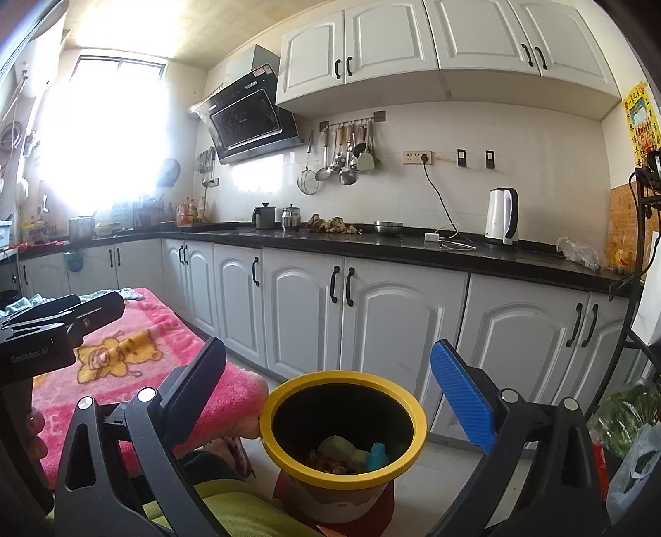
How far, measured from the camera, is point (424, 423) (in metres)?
0.330

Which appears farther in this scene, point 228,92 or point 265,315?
point 228,92

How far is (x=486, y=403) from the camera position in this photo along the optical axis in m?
0.069

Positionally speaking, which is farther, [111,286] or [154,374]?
[111,286]

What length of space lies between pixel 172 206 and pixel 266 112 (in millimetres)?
1429

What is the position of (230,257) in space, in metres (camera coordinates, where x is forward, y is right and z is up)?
(1.166, -0.476, 0.067)

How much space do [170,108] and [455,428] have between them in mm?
3318

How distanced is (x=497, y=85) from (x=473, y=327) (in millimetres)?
1028

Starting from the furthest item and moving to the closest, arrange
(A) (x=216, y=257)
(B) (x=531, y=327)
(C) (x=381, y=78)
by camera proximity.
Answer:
(A) (x=216, y=257) > (C) (x=381, y=78) > (B) (x=531, y=327)

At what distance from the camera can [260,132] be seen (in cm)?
151.2

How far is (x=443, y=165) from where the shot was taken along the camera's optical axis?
3.518 feet

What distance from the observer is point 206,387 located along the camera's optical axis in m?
0.091

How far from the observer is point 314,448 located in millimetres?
471

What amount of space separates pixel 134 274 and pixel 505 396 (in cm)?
208.8

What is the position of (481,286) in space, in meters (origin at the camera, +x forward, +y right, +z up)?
(0.591, 0.411, -0.041)

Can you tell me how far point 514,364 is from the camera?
553 mm

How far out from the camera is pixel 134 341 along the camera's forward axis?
16.18 inches

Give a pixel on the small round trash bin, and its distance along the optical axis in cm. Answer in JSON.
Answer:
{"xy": [342, 430], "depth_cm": 48.1}
